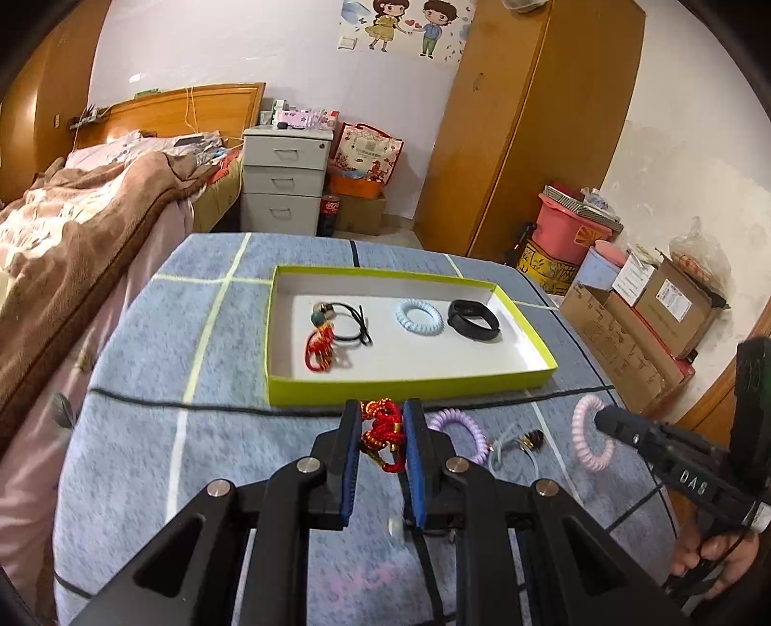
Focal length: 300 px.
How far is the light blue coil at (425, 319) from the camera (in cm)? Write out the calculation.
Real size ~ 5.2 cm
Edge pixels: (396, 309), (443, 325)
Apparent size = sqrt((443 - 396)**2 + (325 - 309)**2) = 50 px
Depth = focal length * real size / apparent size = 300 * 5.2 / 50 = 31.2 cm
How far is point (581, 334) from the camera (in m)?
0.679
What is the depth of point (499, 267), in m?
0.491
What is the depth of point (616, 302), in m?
0.749
